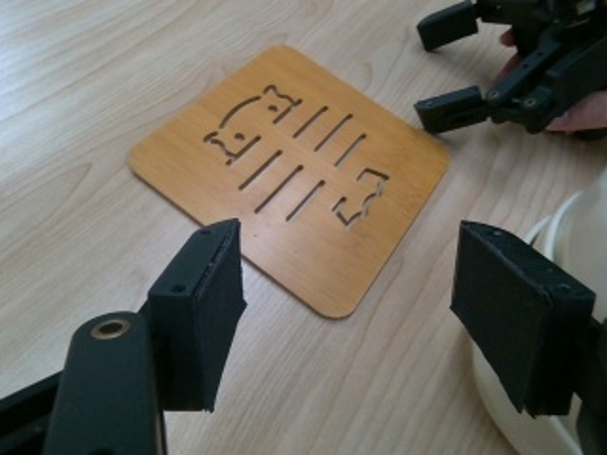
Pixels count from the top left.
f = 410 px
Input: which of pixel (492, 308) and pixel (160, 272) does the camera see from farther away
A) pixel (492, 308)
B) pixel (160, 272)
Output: B
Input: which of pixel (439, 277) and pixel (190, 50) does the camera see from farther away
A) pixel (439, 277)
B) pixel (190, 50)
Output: B
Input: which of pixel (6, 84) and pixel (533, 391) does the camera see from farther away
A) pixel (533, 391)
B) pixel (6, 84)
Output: B
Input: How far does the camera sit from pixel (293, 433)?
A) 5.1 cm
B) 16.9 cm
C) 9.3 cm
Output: B
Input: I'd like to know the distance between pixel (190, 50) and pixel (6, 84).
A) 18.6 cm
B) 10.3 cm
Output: B
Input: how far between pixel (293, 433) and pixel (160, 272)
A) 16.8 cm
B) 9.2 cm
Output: B
